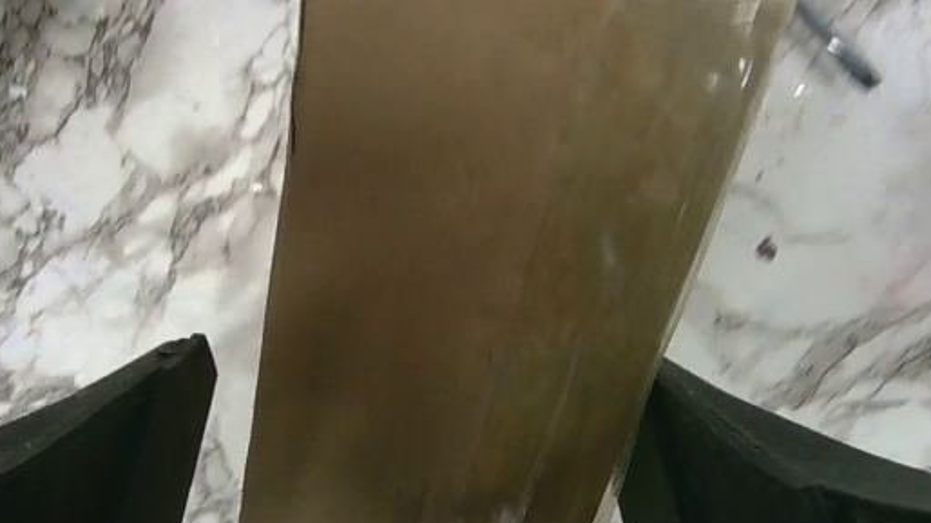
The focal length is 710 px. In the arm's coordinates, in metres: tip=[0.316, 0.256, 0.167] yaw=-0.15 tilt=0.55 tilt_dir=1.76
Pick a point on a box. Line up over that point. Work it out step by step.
Box: at (524, 105)
Where the gripper would land: (399, 358)
Error right in the picture ≈ 0.028 m
Error up in the picture ≈ 0.058 m
Picture right, in the arm's axes = (cos(yaw), sin(yaw)) = (cos(-0.15), sin(-0.15)) = (0.989, -0.149)
Picture up, in the arm's axes = (-sin(yaw), cos(yaw)) = (0.149, 0.989)
Move = error right · picture right + error up · picture up = 0.028 · (0.989, -0.149) + 0.058 · (0.149, 0.989) = (0.036, 0.053) m
New position = tip + move = (0.316, 0.256) + (0.036, 0.053) = (0.352, 0.309) m
Length of the move = √(0.036² + 0.053²) = 0.064 m
Already lined up (within 0.02 m)? 0.064 ≥ 0.02, so no
